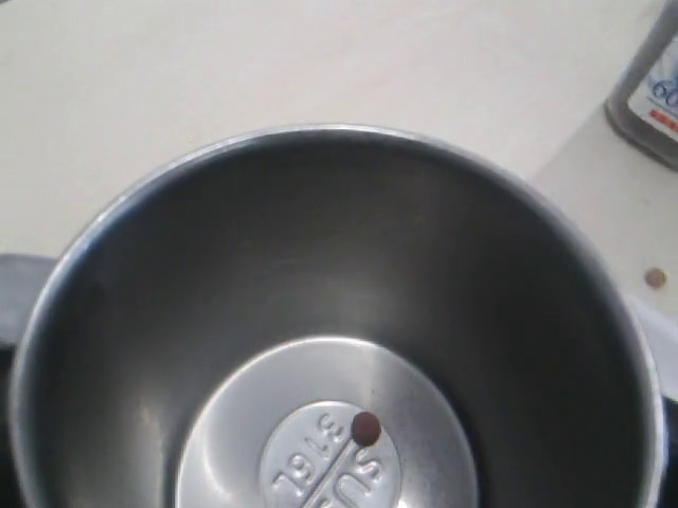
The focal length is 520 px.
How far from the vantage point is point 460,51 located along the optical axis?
314mm

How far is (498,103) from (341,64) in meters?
0.091

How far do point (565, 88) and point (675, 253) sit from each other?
0.112 metres

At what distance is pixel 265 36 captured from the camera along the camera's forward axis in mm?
310

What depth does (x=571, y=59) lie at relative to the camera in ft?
1.032

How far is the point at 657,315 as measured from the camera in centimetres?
21.4

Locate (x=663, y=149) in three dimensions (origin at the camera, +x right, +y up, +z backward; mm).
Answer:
(161, 40, -260)

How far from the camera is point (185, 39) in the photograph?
30.4cm

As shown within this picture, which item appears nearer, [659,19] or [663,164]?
[659,19]

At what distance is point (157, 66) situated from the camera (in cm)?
28.9

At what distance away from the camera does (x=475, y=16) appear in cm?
33.4

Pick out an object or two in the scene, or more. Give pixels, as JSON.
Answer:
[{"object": "single pellet", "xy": [367, 428]}]

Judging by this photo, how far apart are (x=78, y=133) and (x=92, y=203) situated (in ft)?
0.148

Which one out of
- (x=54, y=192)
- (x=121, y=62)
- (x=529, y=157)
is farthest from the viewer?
(x=121, y=62)

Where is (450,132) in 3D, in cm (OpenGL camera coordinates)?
(6.0, 5.1, -27.5)

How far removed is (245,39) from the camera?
0.307 metres

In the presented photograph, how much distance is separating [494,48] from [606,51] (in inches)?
2.74
